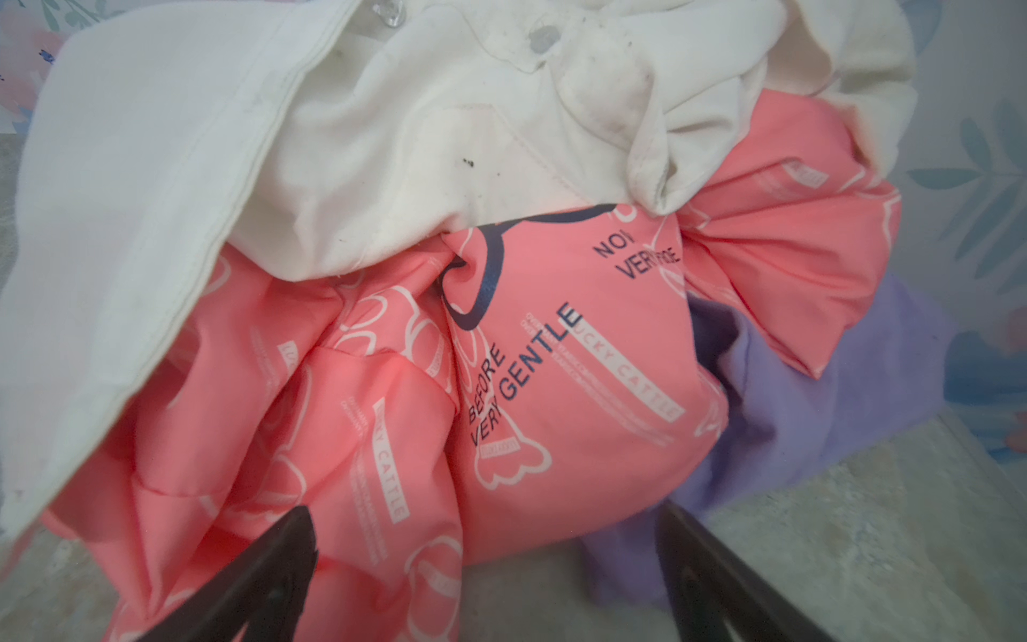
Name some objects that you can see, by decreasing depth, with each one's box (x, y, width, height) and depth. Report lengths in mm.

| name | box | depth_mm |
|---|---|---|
| purple cloth | [582, 274, 374, 331] | 181 |
| pink printed garment | [678, 90, 223, 288] | 157 |
| white garment | [0, 0, 915, 548] | 132 |
| pink printed garment | [48, 239, 415, 402] | 130 |
| pink printed garment | [441, 205, 286, 358] | 106 |

